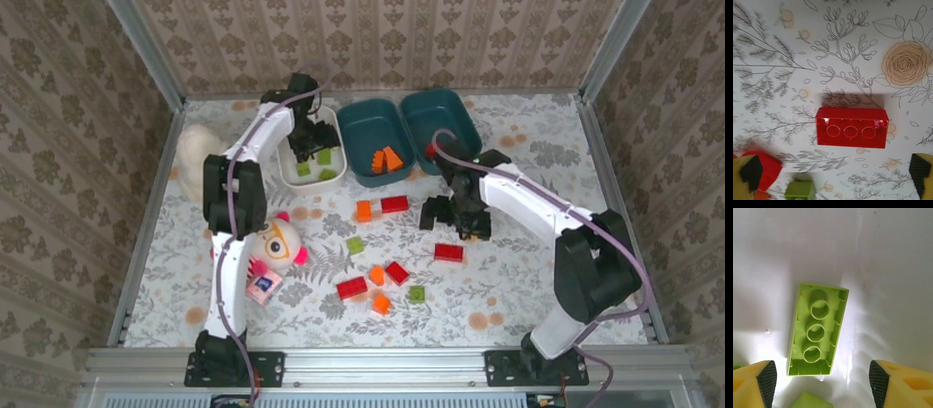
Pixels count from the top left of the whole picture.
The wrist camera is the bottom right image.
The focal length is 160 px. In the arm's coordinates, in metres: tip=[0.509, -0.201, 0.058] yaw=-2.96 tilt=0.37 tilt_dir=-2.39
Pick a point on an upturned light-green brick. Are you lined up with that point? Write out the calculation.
Upturned light-green brick: at (816, 329)
Going straight down, the gripper lands at: (814, 351)
Offset right in the picture: about 0.002 m
Offset up in the picture: about 0.016 m
Picture right, in the arm's axes = (cos(yaw), sin(yaw)) = (cos(-2.96), sin(-2.96)) = (-0.984, -0.181)
Picture up, in the arm's axes = (-sin(yaw), cos(yaw)) = (0.181, -0.984)
Move = offset right * picture right + offset up * picture up = 0.002 * (-0.984, -0.181) + 0.016 * (0.181, -0.984) = (0.001, -0.016) m
New position = tip + move = (0.509, -0.201) + (0.001, -0.016) = (0.510, -0.217) m
Distance to move = sqrt(0.001^2 + (-0.016)^2) = 0.016 m
Lined up (within 0.02 m)? 0.016 < 0.02, so yes
